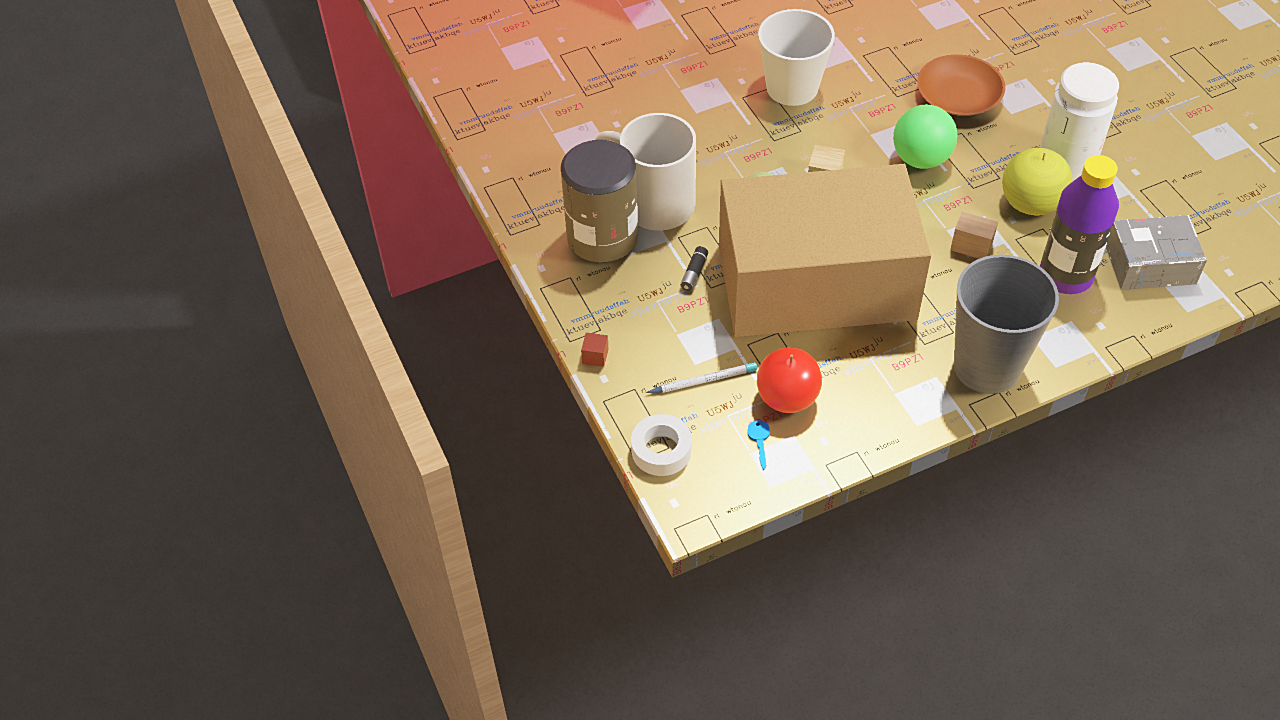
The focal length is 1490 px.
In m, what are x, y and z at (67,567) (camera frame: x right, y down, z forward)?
(-0.882, 0.320, 2.299)

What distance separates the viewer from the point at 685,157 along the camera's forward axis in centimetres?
148.4

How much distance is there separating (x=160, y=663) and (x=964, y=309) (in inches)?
55.39

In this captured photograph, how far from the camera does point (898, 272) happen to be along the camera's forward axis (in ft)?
4.627

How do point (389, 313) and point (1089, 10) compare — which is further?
point (389, 313)

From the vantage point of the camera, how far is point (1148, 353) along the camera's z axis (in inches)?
56.85

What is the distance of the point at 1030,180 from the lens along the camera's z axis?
59.35 inches

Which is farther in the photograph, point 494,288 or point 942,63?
point 494,288

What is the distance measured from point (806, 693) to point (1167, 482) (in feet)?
2.251

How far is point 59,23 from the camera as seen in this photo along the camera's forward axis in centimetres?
306.0

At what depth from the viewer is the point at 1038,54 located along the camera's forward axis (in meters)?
1.700

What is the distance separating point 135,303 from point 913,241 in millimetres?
1659

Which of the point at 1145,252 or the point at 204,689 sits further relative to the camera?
the point at 204,689

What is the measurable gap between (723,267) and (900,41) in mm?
405

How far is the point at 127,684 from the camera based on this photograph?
7.152ft

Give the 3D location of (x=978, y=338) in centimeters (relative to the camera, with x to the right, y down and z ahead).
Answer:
(30.6, -1.9, 134.8)

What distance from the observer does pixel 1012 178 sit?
1.521m
